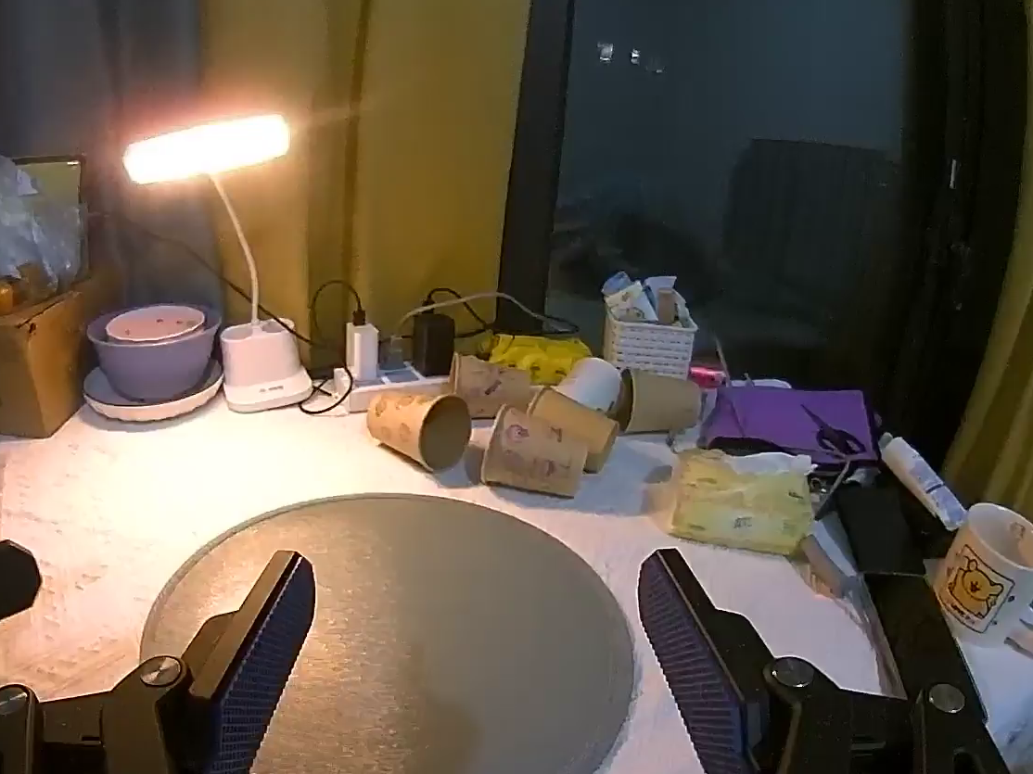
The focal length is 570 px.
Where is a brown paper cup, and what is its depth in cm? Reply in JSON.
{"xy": [426, 428], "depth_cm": 51.4}
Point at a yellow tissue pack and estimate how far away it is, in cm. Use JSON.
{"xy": [724, 500], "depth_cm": 42.0}
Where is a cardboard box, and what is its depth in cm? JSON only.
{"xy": [8, 374], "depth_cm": 43.6}
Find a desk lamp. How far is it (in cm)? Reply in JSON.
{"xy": [261, 357], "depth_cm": 62.0}
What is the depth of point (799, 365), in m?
1.049
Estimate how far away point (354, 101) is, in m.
0.574
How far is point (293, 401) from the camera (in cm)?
62.1
